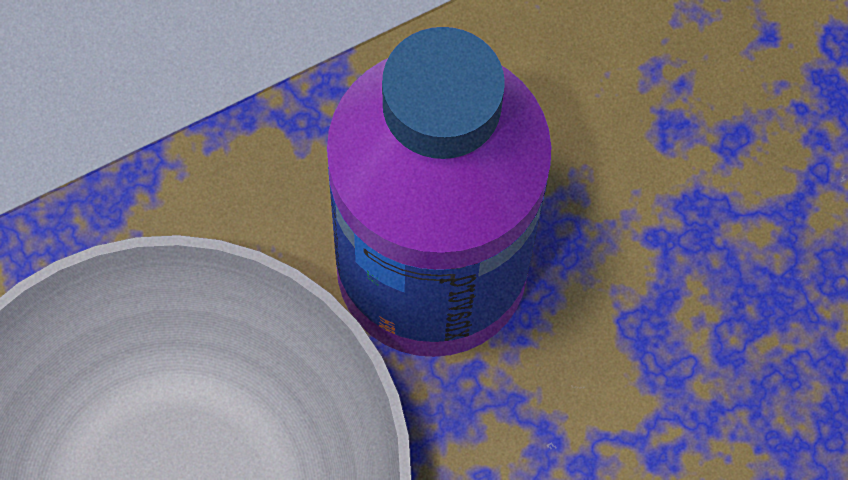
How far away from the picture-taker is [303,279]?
0.518 metres

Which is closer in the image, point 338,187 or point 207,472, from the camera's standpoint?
point 338,187

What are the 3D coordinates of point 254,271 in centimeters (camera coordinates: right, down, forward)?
(-4.9, 0.9, 52.4)

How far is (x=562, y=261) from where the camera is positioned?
22.17 inches

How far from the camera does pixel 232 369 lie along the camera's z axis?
54.1 centimetres

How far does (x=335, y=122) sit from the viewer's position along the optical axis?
0.477 meters

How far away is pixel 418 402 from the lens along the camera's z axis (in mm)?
546

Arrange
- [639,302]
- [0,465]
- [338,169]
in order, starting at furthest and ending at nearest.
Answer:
[639,302] > [0,465] > [338,169]

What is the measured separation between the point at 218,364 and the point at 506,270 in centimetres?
9.9

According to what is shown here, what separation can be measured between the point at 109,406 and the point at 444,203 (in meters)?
0.141

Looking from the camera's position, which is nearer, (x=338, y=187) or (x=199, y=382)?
(x=338, y=187)

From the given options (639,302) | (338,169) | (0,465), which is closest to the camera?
(338,169)

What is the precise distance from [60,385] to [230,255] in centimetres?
6.6

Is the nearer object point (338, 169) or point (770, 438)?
point (338, 169)

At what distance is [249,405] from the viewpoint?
54.0cm

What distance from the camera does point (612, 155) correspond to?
22.69 inches

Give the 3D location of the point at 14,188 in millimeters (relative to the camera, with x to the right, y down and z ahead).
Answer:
(-333, -42, 1463)

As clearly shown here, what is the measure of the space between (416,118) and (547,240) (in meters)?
0.138

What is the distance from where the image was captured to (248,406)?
0.540 metres

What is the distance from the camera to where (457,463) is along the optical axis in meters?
0.539

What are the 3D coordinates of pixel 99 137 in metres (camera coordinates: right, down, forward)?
(-0.267, -0.084, 1.481)

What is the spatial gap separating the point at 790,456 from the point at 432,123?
0.178 m
